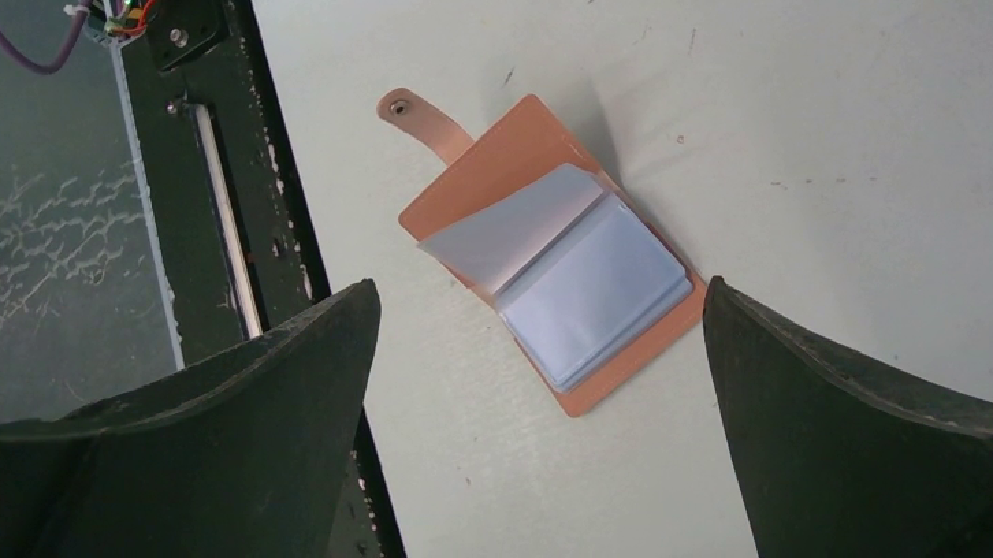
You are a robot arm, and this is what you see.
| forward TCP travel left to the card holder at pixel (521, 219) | 134 millimetres |
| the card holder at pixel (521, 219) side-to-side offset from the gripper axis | 11 millimetres left |
